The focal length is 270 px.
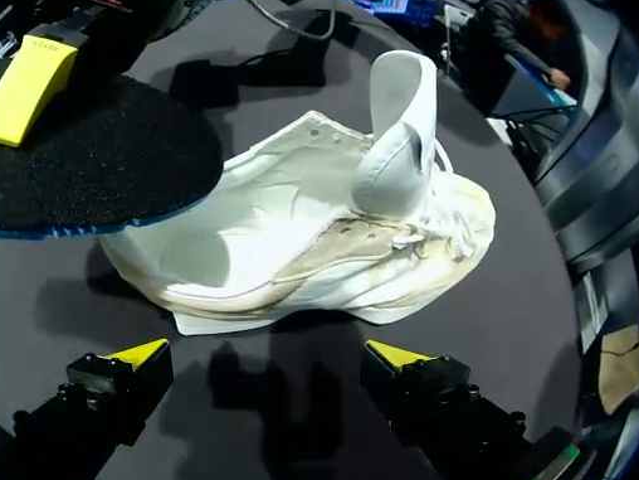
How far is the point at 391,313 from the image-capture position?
0.193m

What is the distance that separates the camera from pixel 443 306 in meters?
0.212

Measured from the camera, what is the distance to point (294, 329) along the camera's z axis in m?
0.193

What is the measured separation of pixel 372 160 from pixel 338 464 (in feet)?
0.679

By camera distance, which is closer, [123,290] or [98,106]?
[98,106]

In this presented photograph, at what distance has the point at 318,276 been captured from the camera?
12.4cm

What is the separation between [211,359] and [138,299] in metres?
0.084

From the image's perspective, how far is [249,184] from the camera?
0.504 feet

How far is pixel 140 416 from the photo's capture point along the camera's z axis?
59 millimetres

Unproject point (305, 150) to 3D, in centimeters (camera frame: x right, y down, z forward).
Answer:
(-0.7, -4.8, 13.9)

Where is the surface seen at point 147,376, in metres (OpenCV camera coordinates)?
(-0.057, 0.047, 0.069)

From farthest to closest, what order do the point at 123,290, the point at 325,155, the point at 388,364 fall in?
the point at 123,290 > the point at 325,155 > the point at 388,364

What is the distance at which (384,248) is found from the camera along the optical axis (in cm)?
12.9

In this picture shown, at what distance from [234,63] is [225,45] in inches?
3.47

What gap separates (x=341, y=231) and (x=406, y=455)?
195 millimetres

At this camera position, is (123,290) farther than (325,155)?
Yes

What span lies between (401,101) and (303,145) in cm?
5.9

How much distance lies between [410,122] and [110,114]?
0.330ft

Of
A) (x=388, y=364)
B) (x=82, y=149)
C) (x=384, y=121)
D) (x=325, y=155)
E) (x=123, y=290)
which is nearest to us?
(x=82, y=149)

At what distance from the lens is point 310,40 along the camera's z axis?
39.0 centimetres

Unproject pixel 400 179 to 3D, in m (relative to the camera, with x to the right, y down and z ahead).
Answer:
(0.029, -0.021, 0.090)

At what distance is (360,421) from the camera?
0.168 m

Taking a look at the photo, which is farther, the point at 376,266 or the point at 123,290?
the point at 123,290
